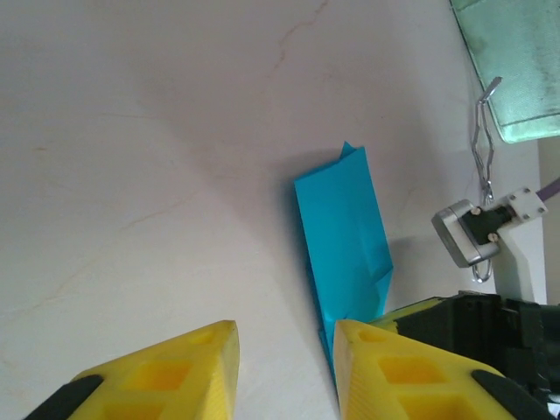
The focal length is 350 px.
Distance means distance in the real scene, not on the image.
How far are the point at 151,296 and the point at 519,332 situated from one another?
19.1 cm

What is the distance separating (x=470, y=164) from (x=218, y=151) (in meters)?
0.327

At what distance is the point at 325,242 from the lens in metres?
0.227

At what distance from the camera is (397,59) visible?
299 millimetres

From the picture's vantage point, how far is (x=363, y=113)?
0.868 feet

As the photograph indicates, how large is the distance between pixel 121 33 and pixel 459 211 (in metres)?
0.216

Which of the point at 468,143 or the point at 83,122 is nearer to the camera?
the point at 83,122

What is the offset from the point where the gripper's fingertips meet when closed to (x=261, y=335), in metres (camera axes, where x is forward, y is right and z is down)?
(0.102, -0.013, 0.037)

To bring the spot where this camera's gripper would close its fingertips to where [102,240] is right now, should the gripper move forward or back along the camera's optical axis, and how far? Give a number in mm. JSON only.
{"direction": "forward", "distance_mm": 52}

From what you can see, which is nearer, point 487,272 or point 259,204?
point 259,204

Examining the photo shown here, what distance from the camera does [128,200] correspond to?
0.152 m

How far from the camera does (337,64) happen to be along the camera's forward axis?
247 millimetres

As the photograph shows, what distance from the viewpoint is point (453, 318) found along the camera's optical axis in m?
0.206

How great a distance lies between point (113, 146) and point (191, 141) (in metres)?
0.037

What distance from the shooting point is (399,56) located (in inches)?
11.86

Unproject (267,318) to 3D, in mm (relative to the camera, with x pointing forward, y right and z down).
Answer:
(198, -8, 63)

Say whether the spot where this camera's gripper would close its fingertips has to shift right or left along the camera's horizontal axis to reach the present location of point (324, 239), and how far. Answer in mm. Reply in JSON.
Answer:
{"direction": "right", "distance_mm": 27}

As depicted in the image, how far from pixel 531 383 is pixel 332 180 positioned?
0.508ft

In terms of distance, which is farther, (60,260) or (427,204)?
(427,204)

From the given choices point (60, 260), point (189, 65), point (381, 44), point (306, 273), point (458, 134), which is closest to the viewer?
point (60, 260)

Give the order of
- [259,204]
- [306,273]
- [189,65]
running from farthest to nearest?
[306,273], [259,204], [189,65]

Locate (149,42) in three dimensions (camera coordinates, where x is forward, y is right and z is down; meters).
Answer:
(0.160, -0.062, -0.079)

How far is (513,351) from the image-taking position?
182 millimetres

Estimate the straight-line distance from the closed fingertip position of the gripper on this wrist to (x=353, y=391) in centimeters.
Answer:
2.6

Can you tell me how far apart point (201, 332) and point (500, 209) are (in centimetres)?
20.9

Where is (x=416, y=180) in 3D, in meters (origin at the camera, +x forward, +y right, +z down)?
(0.311, 0.123, -0.026)

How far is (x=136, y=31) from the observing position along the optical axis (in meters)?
0.157
